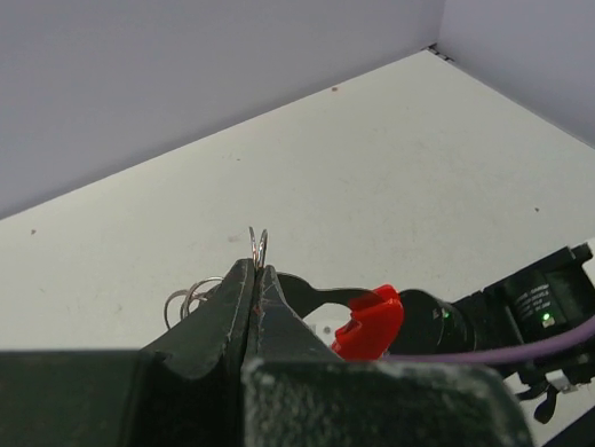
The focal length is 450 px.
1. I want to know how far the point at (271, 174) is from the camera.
78.4 centimeters.
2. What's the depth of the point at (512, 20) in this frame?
88.1 centimeters.
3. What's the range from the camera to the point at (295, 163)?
80.0 centimeters.
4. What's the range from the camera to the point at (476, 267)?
64.6 centimeters.
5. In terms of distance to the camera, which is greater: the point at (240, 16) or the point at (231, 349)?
The point at (240, 16).
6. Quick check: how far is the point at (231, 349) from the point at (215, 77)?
77.7 centimeters.
